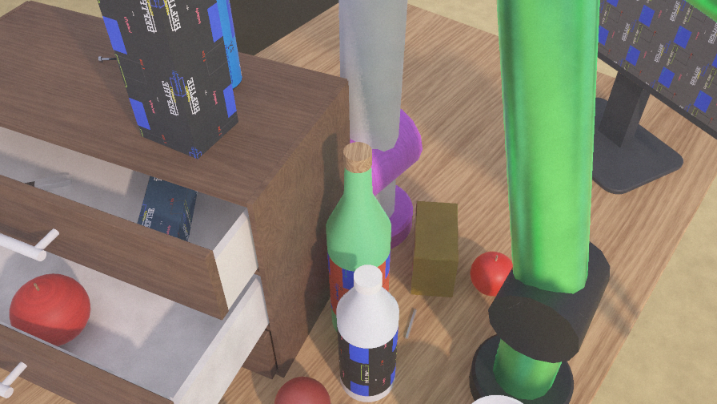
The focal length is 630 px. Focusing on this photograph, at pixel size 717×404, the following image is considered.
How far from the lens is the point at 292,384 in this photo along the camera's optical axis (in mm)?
727

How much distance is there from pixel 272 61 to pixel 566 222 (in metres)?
0.391

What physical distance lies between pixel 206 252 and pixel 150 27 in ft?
0.644

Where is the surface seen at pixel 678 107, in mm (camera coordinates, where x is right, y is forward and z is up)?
(480, 947, 141)

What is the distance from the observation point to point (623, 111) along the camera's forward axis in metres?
1.060

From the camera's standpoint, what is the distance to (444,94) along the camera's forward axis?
1.227m

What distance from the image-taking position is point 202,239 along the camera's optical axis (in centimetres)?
68.3

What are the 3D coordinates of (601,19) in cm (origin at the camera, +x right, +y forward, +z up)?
(39.4, 102.2, 29.5)

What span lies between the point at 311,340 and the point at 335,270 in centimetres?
14.3

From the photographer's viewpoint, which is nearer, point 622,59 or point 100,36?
point 100,36

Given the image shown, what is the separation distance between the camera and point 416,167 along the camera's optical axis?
1.080 metres

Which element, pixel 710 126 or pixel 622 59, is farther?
pixel 622 59

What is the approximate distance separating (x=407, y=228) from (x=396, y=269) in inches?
2.66

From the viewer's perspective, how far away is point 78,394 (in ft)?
2.078

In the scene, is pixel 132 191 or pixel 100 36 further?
pixel 100 36

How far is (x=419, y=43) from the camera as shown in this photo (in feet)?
4.447

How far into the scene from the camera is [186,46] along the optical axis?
551 millimetres
